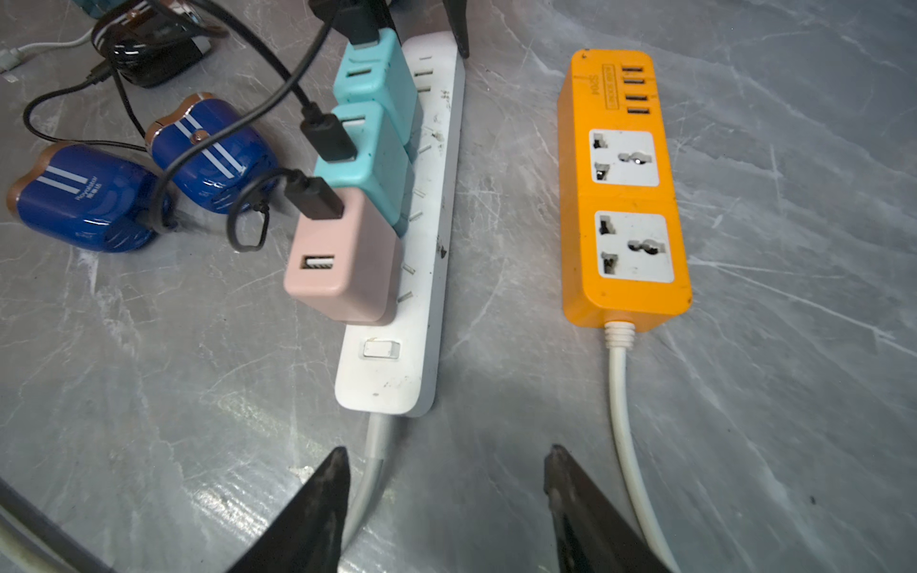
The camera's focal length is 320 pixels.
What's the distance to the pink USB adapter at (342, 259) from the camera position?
11.2 centimeters

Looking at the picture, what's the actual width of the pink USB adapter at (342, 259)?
4.0 centimeters

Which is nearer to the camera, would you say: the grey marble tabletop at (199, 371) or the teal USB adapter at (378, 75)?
the teal USB adapter

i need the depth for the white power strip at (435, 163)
18.0 centimeters

